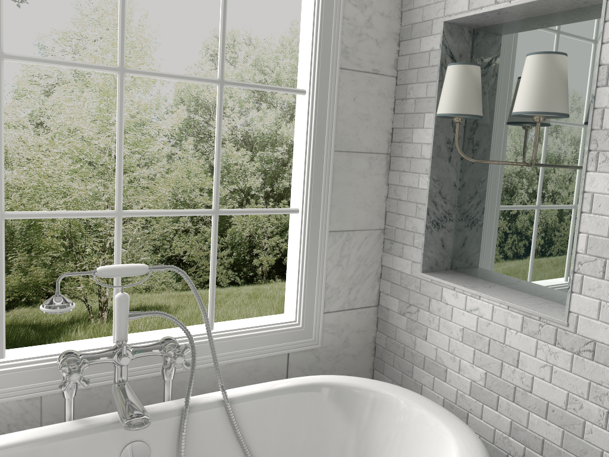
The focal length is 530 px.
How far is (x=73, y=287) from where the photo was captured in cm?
672

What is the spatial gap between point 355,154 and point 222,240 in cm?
550

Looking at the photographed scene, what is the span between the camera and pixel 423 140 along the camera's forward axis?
2.34 metres

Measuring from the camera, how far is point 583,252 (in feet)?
5.63

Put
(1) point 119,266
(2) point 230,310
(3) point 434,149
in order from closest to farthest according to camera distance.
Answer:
(1) point 119,266, (3) point 434,149, (2) point 230,310

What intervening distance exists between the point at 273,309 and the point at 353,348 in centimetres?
583

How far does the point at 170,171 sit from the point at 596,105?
20.1 ft

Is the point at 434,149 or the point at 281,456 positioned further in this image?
the point at 434,149

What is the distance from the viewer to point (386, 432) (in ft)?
6.63

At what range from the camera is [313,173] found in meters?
2.32

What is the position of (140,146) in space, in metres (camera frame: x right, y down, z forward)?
(-2.15, -0.78, 6.91)

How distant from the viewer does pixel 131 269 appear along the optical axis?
5.90ft

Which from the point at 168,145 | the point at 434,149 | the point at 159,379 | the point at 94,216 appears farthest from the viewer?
the point at 168,145

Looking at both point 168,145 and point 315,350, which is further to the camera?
point 168,145

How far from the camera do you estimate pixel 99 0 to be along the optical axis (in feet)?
21.1

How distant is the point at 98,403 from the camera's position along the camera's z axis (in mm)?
1974

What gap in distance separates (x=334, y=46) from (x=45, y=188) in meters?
5.28

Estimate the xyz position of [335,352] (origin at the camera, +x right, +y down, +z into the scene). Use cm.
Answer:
(15, 70, 252)

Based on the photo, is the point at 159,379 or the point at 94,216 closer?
the point at 94,216

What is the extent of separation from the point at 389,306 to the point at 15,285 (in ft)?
18.0

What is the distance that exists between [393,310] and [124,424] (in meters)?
1.34

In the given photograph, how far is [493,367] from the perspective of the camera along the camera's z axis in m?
2.02

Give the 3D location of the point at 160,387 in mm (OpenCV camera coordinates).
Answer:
(-573, 720, 2092)
